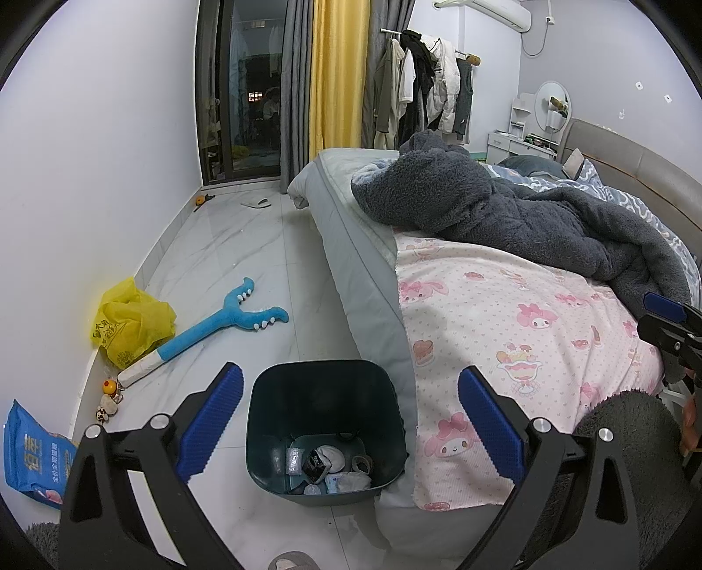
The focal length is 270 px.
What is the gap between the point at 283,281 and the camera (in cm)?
107.6

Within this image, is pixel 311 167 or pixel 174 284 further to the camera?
pixel 311 167

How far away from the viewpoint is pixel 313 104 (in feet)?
5.135

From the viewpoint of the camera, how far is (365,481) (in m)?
0.446

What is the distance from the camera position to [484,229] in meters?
0.415

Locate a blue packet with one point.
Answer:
(35, 456)

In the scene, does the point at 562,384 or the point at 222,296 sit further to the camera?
the point at 222,296

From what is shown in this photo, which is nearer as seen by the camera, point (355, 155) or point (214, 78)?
point (355, 155)

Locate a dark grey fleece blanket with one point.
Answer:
[527, 219]

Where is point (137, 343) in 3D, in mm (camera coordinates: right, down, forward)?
(-666, 167, 648)

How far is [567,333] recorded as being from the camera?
25.9 cm

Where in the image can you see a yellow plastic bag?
[132,325]

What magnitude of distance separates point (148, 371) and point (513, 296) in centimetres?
96.0

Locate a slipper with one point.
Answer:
[294, 561]

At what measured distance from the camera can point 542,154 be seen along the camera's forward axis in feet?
5.227

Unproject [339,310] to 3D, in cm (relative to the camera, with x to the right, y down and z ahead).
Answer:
(-3.1, 6.9, 95.4)

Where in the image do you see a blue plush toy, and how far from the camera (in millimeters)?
[213, 323], 814 millimeters

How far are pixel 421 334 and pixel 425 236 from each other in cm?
19.6

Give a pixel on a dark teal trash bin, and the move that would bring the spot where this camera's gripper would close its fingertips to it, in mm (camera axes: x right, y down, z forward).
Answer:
[263, 421], offset (-145, 189, 278)

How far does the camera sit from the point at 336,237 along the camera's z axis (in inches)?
28.23

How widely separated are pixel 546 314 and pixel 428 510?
285 mm

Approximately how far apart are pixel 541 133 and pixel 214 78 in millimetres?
2944

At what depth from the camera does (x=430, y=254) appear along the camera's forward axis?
1.296ft
